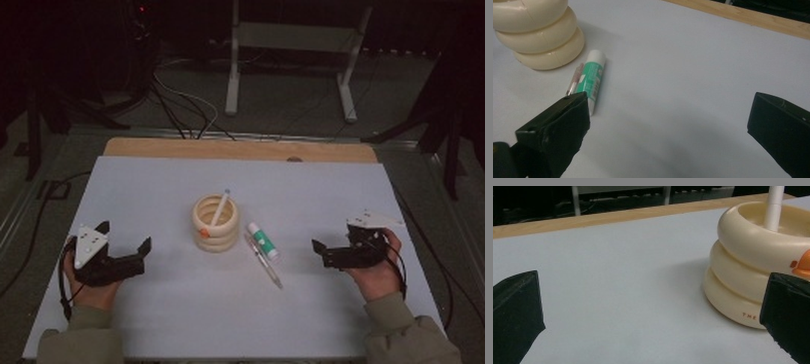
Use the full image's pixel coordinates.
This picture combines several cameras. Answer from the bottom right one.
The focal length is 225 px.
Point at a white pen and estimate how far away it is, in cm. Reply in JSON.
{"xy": [773, 204], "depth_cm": 21.3}
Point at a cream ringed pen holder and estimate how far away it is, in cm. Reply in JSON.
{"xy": [772, 264], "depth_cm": 17.3}
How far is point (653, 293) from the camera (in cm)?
25.8
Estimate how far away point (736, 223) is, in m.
0.191
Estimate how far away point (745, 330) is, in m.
0.218
